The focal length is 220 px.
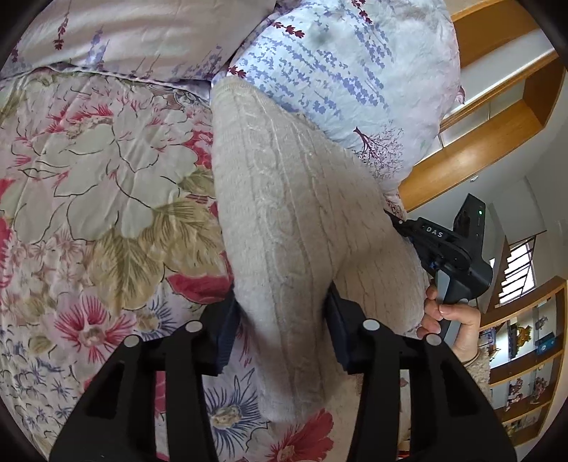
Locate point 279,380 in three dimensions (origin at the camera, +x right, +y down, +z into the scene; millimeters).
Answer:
(-2, 71, 87)

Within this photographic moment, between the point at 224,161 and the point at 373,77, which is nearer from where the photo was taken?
the point at 224,161

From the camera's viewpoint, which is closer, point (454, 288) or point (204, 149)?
point (204, 149)

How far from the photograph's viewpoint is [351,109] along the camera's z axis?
0.676 ft

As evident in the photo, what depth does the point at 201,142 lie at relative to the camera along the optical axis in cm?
15.2

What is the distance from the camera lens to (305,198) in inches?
4.53

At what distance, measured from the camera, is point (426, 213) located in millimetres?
1530

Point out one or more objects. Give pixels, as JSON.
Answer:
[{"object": "wooden headboard shelf", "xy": [497, 117]}, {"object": "floral bedspread", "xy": [92, 170]}, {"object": "cream cable-knit garment", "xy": [284, 198]}]

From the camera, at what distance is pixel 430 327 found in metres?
0.20

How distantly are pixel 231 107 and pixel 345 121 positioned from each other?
138mm

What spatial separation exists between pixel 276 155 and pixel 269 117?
0.118ft

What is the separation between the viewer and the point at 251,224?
0.338ft

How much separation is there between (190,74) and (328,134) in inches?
6.38

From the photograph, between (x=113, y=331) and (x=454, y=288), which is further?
(x=454, y=288)

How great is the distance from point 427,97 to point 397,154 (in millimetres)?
111

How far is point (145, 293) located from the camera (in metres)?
0.09

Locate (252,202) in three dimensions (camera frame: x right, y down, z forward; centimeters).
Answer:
(-1.5, -1.4, 10.5)

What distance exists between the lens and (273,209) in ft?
0.34
